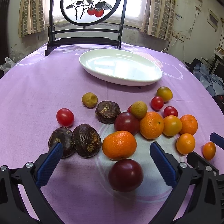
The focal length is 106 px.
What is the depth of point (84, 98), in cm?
18.6
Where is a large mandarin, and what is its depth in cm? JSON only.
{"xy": [119, 145], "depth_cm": 11.5}
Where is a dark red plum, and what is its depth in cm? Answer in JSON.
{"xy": [125, 175], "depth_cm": 9.3}
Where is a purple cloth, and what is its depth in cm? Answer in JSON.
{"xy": [21, 96], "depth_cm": 19.3}
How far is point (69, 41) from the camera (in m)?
0.412
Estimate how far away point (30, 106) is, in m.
0.179
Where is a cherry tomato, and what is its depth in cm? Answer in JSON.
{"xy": [65, 117], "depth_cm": 15.1}
